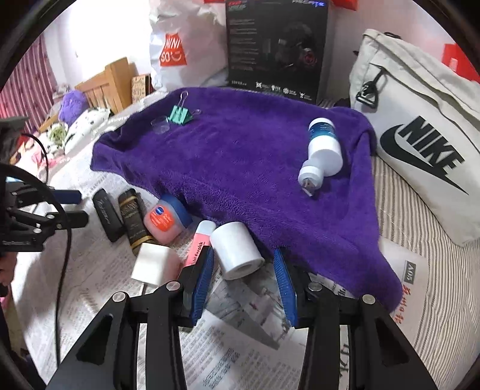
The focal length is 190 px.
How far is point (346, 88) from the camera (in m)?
0.30
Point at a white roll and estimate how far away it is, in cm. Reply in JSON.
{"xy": [239, 256], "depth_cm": 10.6}
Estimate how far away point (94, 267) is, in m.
0.12
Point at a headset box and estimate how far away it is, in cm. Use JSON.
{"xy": [275, 52], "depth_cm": 26.2}
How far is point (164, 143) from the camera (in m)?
0.23
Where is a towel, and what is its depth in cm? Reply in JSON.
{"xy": [232, 164], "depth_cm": 19.4}
